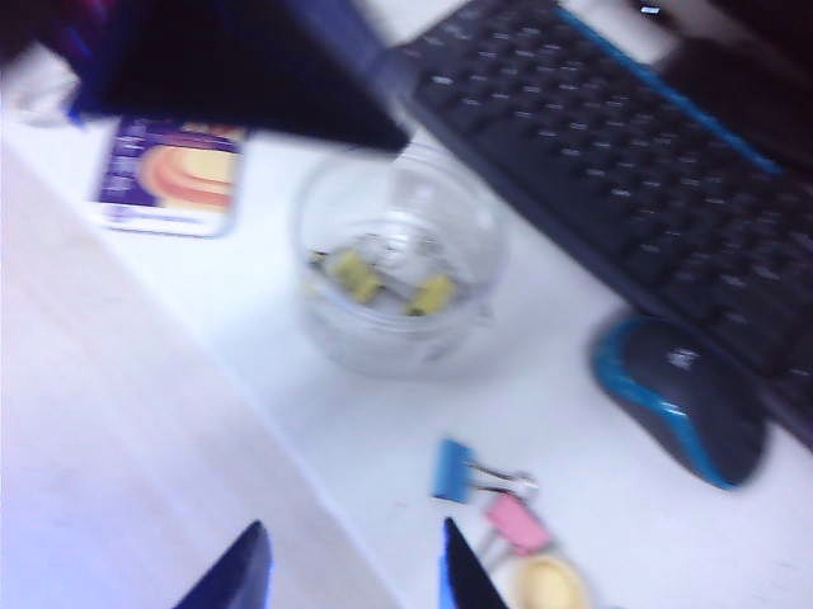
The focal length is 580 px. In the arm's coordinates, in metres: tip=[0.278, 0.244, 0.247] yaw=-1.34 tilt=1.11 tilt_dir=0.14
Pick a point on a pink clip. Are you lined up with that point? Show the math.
Pink clip: pixel (517, 525)
Spot straight below the gripper: (319, 605)
Error right in the image ≈ 0.084 m
Error up in the image ≈ 0.035 m
Image right, in the arm's axes = (cos(yaw), sin(yaw)) = (cos(-1.34), sin(-1.34)) = (0.229, -0.973)
Image up, in the arm's axes = (-sin(yaw), cos(yaw)) = (0.973, 0.229)
Move = error right × image right + error up × image up = 0.084 × (0.229, -0.973) + 0.035 × (0.973, 0.229) = (0.053, -0.074) m
New position = tip + move = (0.278, 0.244) + (0.053, -0.074) = (0.331, 0.170) m
Distance to move = √(0.053² + (-0.074)²) = 0.091 m
Lined up (within 0.02 m)? 0.091 ≥ 0.02, so no
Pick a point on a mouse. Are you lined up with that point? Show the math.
Mouse: pixel (678, 386)
Spot straight below the gripper: (319, 605)
Error right in the image ≈ 0.158 m
Error up in the image ≈ 0.096 m
Image right, in the arm's axes = (cos(yaw), sin(yaw)) = (cos(-1.34), sin(-1.34)) = (0.229, -0.973)
Image up, in the arm's axes = (-sin(yaw), cos(yaw)) = (0.973, 0.229)
Move = error right × image right + error up × image up = 0.158 × (0.229, -0.973) + 0.096 × (0.973, 0.229) = (0.130, -0.132) m
New position = tip + move = (0.278, 0.244) + (0.130, -0.132) = (0.408, 0.112) m
Distance to move = √(0.130² + (-0.132)²) = 0.185 m
Lined up (within 0.02 m)? 0.185 ≥ 0.02, so no
